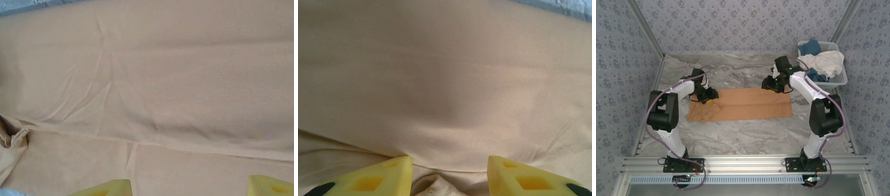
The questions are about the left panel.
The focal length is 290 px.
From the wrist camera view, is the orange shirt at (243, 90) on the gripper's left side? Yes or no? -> No.
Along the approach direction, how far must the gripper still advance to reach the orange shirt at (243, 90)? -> Approximately 0.104 m.
